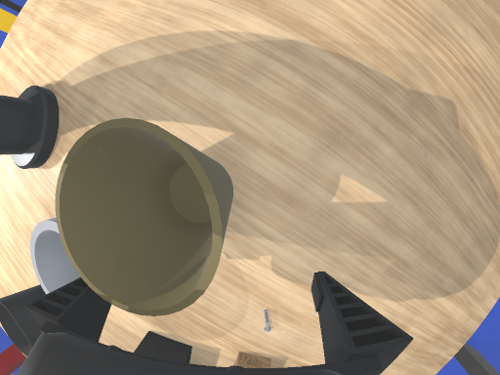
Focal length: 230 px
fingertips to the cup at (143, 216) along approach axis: 3.6 centimetres
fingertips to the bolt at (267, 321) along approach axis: 3.8 centimetres
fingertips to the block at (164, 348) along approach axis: 1.9 centimetres
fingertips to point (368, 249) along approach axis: 5.7 centimetres
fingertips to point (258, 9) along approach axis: 12.0 centimetres
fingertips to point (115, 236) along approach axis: 0.7 centimetres
